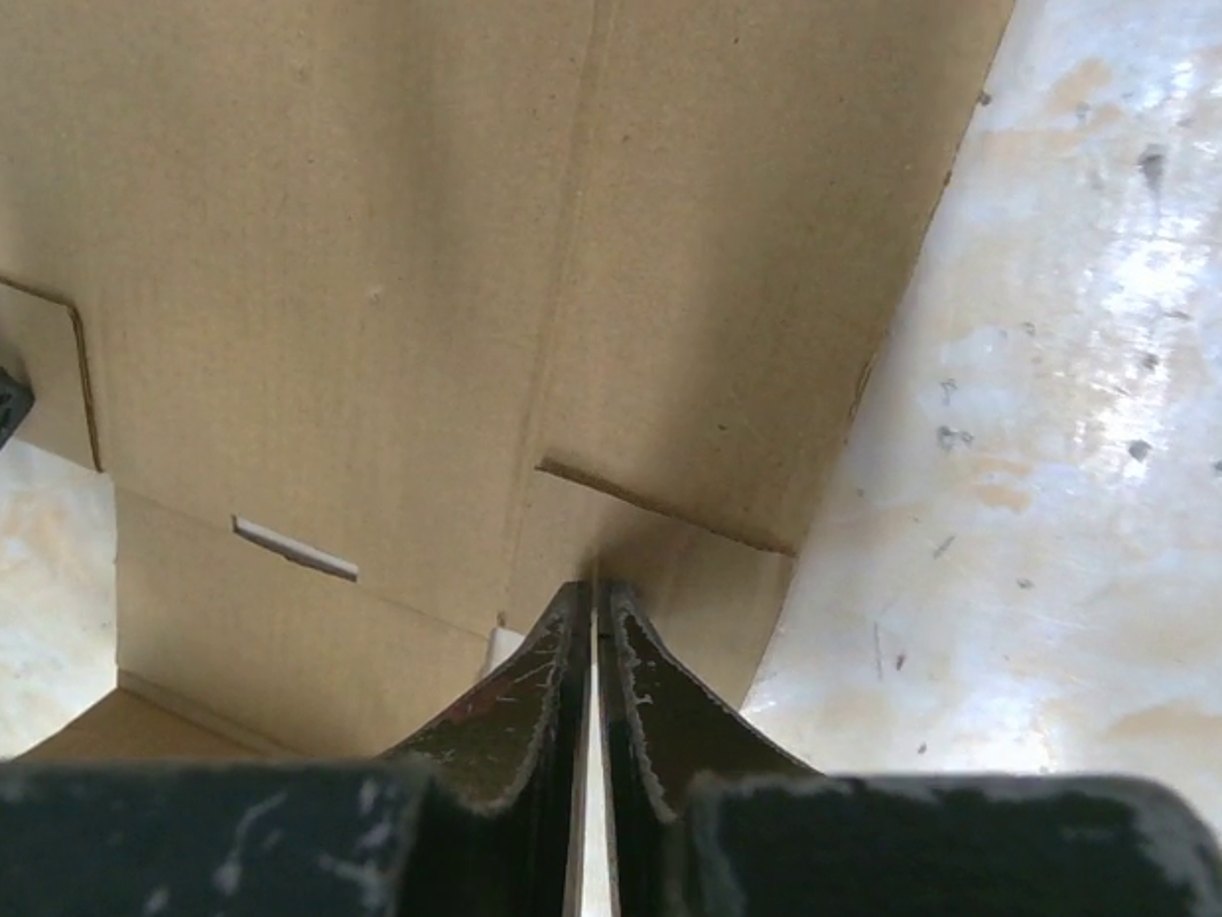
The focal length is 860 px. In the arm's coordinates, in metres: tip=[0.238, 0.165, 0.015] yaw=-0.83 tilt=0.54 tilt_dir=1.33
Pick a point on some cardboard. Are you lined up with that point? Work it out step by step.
Cardboard: pixel (708, 580)
Where the gripper would land: (604, 584)
Offset right in the image: about 0.019 m
Offset up in the image: about 0.006 m
Image right, in the arm's axes = (cos(yaw), sin(yaw)) = (cos(-0.83), sin(-0.83)) = (0.675, -0.738)
Image up, in the arm's axes = (-sin(yaw), cos(yaw)) = (0.738, 0.675)
Move = offset right * image right + offset up * image up = 0.019 * (0.675, -0.738) + 0.006 * (0.738, 0.675) = (0.017, -0.010) m
Goal = tip + move = (0.238, 0.165) + (0.017, -0.010) = (0.255, 0.155) m
Distance to move = sqrt(0.017^2 + (-0.010)^2) = 0.01972 m
Lined up (within 0.02 m)? 0.01972 < 0.02, so yes
